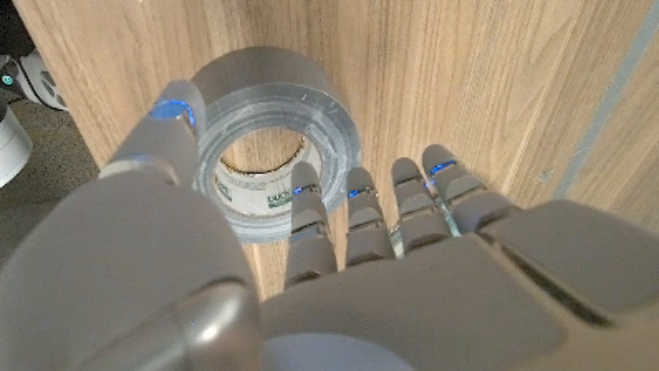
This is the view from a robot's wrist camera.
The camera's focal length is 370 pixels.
The point at column 282, row 156: more than 20 cm from the lens or not? (Y/N)
Y
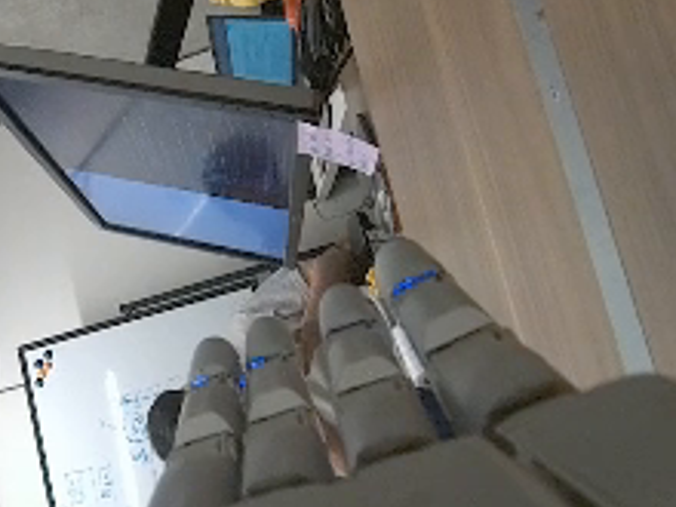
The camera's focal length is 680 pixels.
The point at column 72, row 434: more than 300 cm from the lens or not? (Y/N)
N
